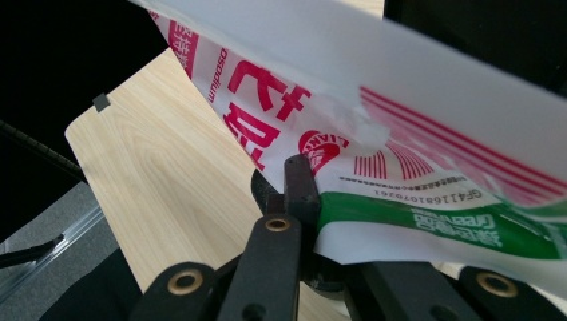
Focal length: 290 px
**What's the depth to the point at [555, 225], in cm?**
5.8 centimeters

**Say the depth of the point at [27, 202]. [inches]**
44.5 inches

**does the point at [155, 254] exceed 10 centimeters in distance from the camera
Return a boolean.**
true

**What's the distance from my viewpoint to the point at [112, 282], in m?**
0.328 meters

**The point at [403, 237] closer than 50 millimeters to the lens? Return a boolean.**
false

